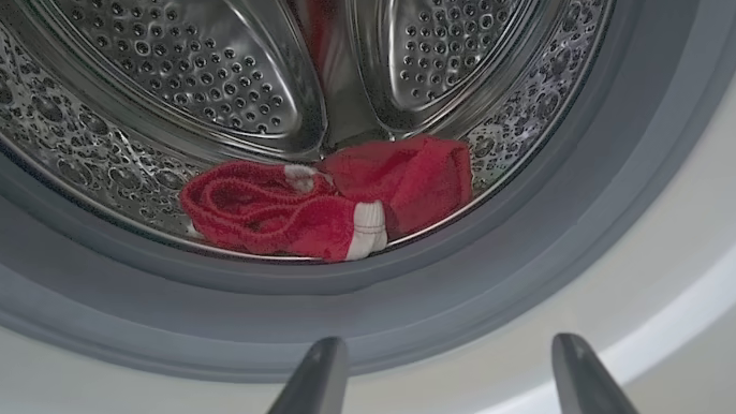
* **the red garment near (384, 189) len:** 14.5 centimeters.
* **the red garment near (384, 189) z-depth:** 29.0 centimeters.
